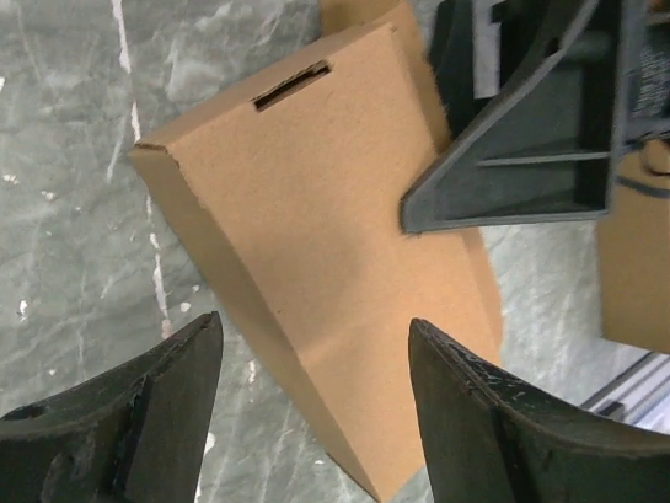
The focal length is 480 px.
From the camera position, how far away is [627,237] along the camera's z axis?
0.409m

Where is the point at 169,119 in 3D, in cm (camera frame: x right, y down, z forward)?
(-6.4, -5.1, 18.6)

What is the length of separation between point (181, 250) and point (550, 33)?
16.3 cm

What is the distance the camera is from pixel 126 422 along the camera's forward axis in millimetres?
81

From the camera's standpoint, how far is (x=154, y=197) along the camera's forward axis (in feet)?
0.604

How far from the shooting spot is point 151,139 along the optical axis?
163mm

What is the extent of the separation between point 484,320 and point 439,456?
131 millimetres

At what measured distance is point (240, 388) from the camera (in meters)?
0.220

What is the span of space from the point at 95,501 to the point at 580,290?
1.440 ft

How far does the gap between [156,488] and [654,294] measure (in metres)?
0.444

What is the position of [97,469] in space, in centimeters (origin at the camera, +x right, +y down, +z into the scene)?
(-3.6, 3.3, 7.0)

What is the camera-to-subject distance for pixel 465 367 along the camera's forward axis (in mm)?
105

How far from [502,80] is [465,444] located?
19.1cm

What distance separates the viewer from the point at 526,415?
0.255ft

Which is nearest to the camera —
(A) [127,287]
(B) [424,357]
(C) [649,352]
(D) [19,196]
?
(B) [424,357]

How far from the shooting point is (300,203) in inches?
6.60

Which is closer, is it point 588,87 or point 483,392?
point 483,392

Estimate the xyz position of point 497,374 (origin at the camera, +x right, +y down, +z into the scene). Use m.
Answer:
(0.034, 0.025, 0.100)

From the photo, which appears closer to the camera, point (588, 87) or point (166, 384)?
point (166, 384)

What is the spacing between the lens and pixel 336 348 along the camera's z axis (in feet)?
0.619

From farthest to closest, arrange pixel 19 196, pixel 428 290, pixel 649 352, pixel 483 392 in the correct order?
pixel 649 352 → pixel 428 290 → pixel 19 196 → pixel 483 392

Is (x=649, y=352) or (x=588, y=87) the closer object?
(x=588, y=87)

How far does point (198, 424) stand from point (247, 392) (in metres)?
0.106
